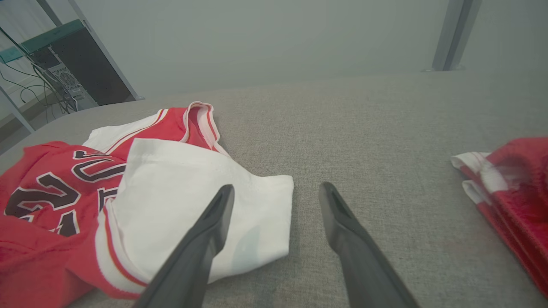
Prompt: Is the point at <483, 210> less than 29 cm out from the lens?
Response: yes

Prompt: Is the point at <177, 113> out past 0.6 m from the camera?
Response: no

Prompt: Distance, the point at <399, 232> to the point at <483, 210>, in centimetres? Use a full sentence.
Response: The 3D distance between the point at <399, 232> and the point at <483, 210> comes to 5.3 cm.

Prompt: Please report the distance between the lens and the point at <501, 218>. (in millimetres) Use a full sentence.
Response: In camera coordinates, the point at <501, 218> has a depth of 115 mm.

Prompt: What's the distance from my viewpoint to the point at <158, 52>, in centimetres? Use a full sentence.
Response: Seen from the camera, the point at <158, 52> lies at a depth of 57.3 cm.

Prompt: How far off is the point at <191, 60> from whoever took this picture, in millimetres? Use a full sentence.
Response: Relative to the camera, the point at <191, 60> sits at a depth of 584 mm.

